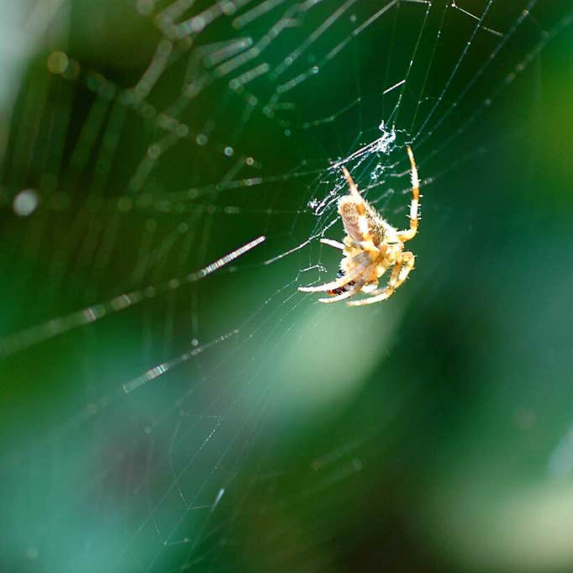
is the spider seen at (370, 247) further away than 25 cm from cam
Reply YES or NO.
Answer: NO
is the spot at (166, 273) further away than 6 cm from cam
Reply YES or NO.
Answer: YES
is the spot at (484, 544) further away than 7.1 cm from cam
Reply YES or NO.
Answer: YES
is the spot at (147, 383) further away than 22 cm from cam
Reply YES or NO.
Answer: NO
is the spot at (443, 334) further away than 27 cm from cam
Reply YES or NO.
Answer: NO
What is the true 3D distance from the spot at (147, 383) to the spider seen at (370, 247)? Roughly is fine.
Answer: 3 cm
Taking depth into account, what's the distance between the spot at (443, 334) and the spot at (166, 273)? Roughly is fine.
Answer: 4 cm
